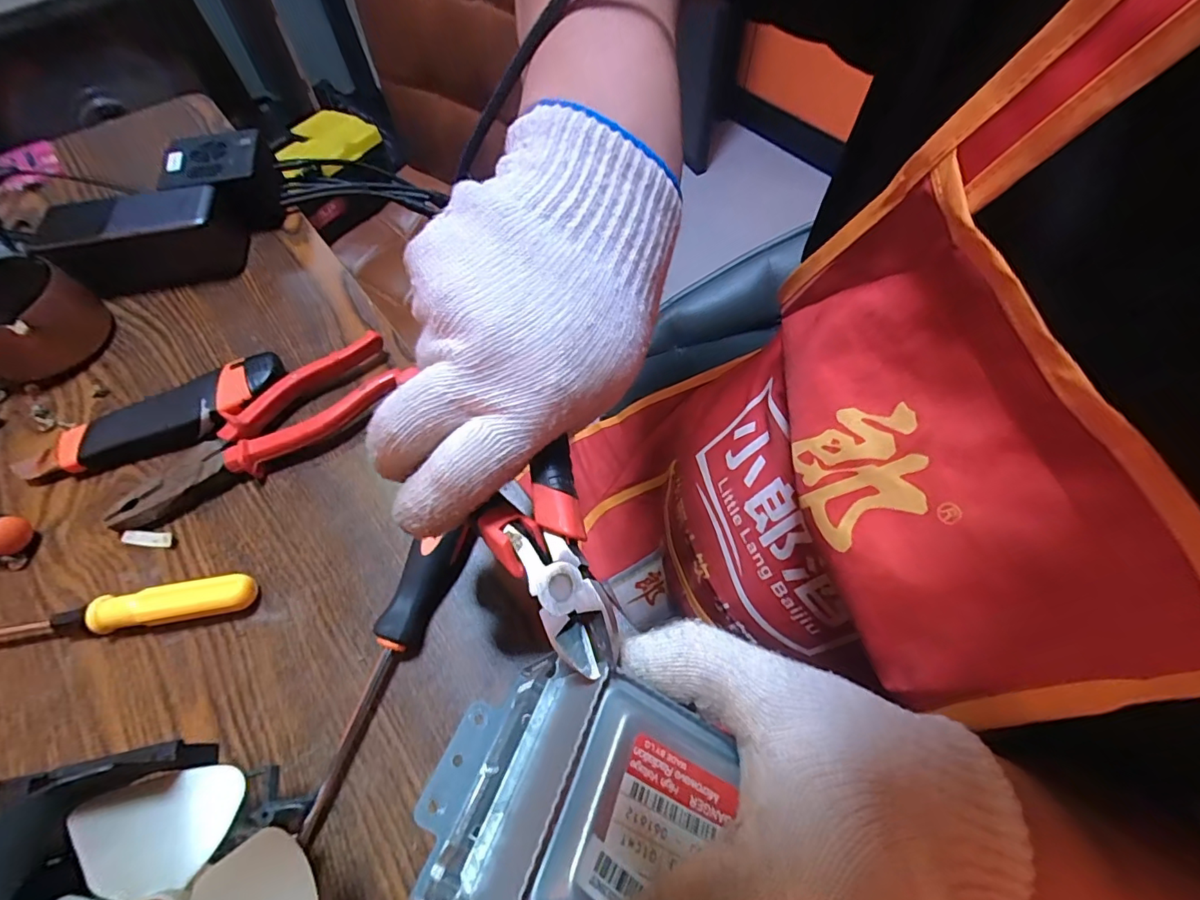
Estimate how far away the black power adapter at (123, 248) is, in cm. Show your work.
Opposite edges: (28, 251), (235, 220)
Real size across the view ≈ 17.4 cm
Apparent size = √((235 − 28)² + (251 − 220)²) = 209 px
Focal length ≈ 510 px
Distance from the camera = focal length × real size ÷ apparent size = 510 × 17.4 ÷ 209 = 42.5 cm
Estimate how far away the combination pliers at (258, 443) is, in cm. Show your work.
Opposite edges: (110, 529), (406, 368)
Real size across the view ≈ 22.9 cm
Apparent size = √((406 − 110)² + (529 − 368)²) = 337 px
Distance from the camera = focal length × real size ÷ apparent size = 510 × 22.9 ÷ 337 = 34.7 cm
